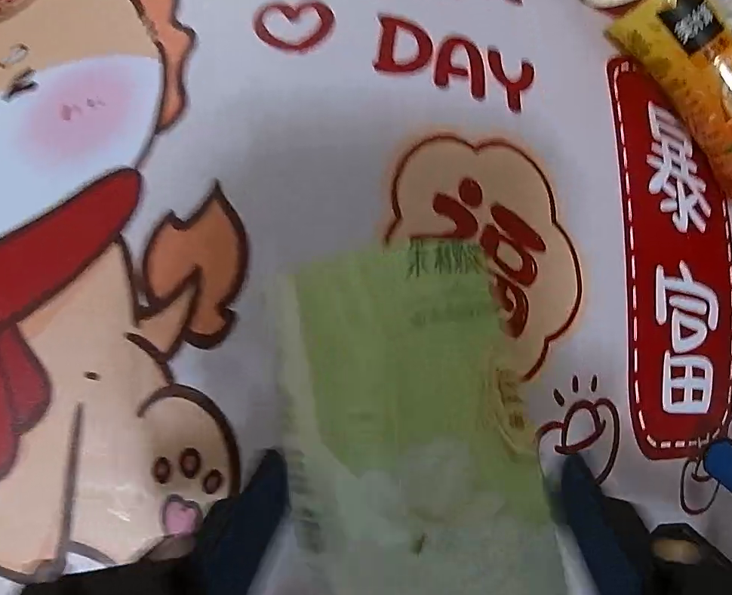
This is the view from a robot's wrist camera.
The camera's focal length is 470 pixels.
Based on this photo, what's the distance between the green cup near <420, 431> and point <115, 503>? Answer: 9.9 cm.
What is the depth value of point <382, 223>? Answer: 15.1 cm.
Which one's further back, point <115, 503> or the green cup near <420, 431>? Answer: Point <115, 503>.
